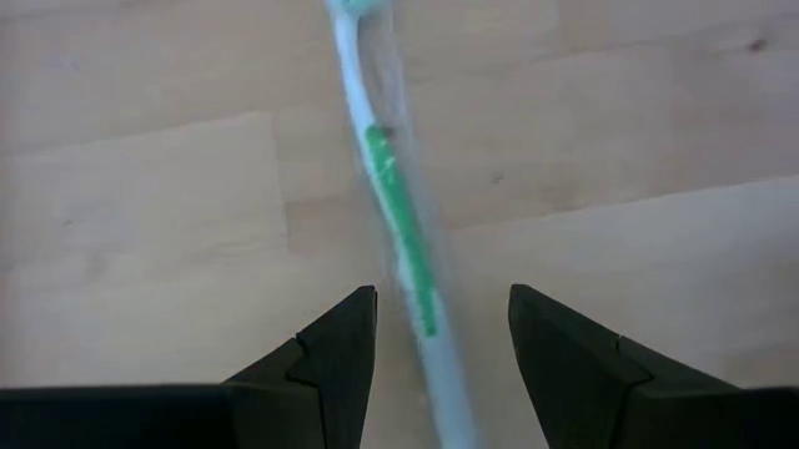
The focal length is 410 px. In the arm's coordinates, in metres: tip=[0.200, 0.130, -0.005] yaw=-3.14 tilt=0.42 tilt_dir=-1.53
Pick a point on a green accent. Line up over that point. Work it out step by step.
Green accent: at (398, 218)
Spot straight below the gripper: (438, 296)
Offset right in the image: about -0.011 m
Offset up in the image: about 0.022 m
Image right, in the arm's axes = (cos(yaw), sin(yaw)) = (cos(-3.14), sin(-3.14)) = (-1.000, -0.002)
Image up, in the arm's axes = (-sin(yaw), cos(yaw)) = (0.002, -1.000)
Move = offset right * image right + offset up * image up = -0.011 * (-1.000, -0.002) + 0.022 * (0.002, -1.000) = (0.011, -0.022) m
New position = tip + move = (0.200, 0.130) + (0.011, -0.022) = (0.211, 0.108) m
Distance to move = sqrt(0.011^2 + (-0.022)^2) = 0.025 m
Lined up before moving (within 0.02 m)? 0.025 >= 0.02, so no
